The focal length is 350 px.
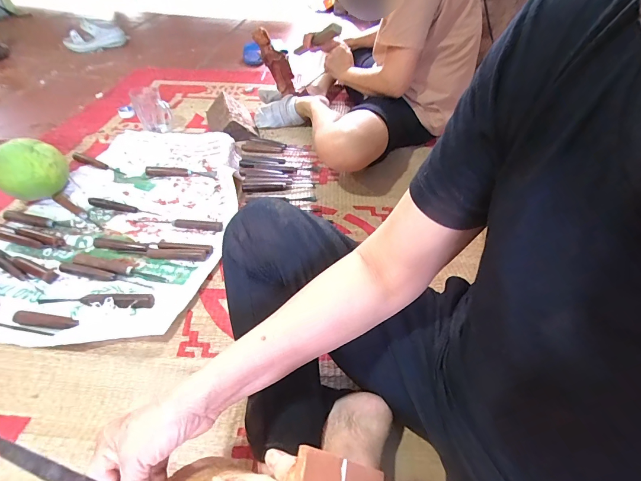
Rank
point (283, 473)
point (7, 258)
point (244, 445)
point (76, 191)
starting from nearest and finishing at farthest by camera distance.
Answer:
point (283, 473)
point (244, 445)
point (7, 258)
point (76, 191)

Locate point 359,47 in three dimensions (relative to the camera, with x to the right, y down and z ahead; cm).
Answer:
(13.1, -65.0, 118.0)

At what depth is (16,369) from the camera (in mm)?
503

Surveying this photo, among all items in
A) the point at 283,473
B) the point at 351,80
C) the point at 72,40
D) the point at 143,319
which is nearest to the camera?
the point at 283,473

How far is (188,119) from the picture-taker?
110.1 centimetres

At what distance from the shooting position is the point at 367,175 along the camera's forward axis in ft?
3.064

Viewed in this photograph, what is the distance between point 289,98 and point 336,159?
0.416 meters

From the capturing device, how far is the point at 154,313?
23.24 inches

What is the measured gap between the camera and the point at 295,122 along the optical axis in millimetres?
1073

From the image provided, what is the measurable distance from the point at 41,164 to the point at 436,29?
90.7 centimetres

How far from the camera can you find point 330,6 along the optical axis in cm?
206.5

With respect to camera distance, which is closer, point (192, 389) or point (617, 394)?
point (617, 394)

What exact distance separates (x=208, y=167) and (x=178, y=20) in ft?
4.766

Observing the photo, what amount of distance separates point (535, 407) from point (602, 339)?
7.3 cm

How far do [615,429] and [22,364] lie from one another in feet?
2.210

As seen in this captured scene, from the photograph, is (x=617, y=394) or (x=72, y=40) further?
(x=72, y=40)

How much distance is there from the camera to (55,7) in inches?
66.39

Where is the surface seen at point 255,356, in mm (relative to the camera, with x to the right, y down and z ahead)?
(-60, 107, 325)

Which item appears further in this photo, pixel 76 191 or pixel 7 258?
pixel 76 191

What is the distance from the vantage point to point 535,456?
0.240m

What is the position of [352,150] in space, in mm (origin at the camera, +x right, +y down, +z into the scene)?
(67, -187, 725)

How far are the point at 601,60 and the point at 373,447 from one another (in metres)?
0.411

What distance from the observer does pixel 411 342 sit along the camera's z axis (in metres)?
0.415
